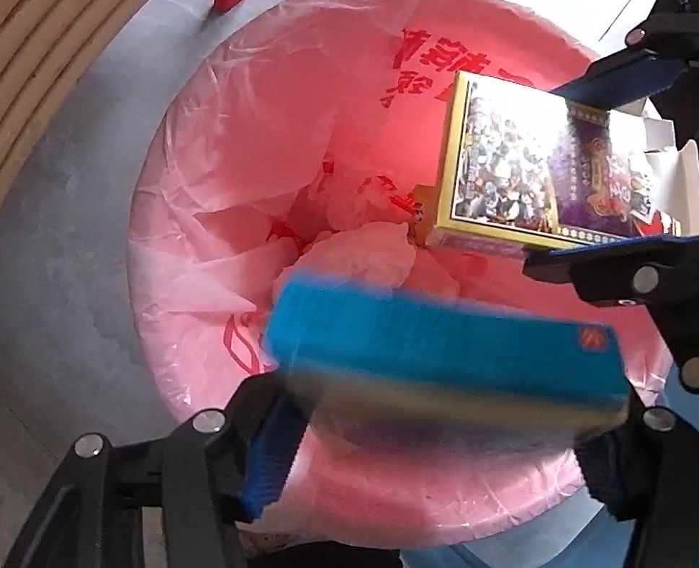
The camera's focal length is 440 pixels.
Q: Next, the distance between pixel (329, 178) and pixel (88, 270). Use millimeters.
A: 295 mm
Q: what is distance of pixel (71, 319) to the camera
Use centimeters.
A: 42.8 cm
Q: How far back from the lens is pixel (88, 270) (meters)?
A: 0.426 m
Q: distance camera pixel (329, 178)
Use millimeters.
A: 344 mm
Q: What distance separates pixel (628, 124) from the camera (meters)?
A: 0.133 m
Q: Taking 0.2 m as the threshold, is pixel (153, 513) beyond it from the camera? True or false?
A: true
